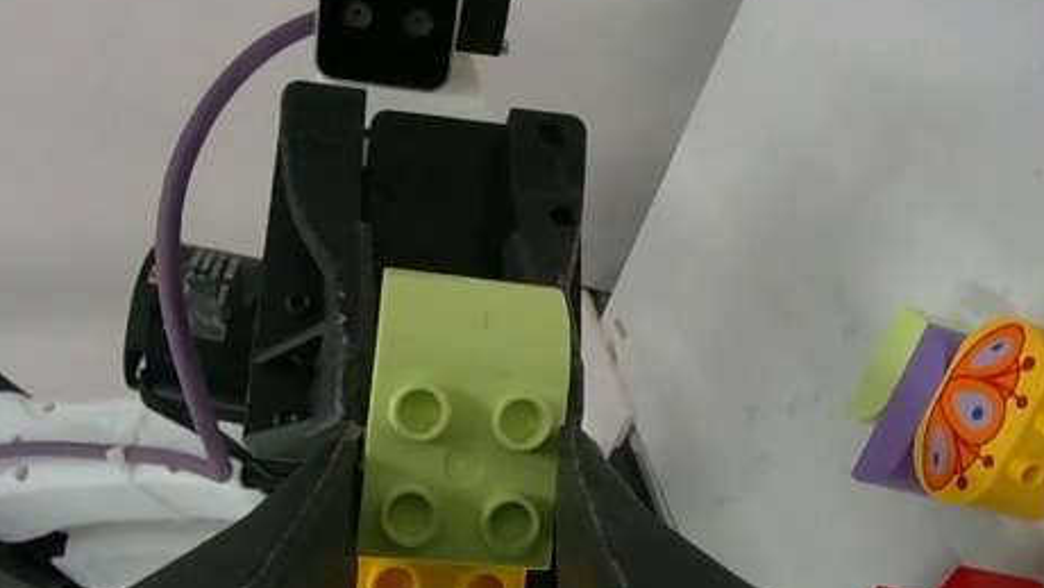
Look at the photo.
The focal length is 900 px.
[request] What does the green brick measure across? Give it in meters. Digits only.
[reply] 0.031
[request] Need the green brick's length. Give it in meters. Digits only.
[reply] 0.047
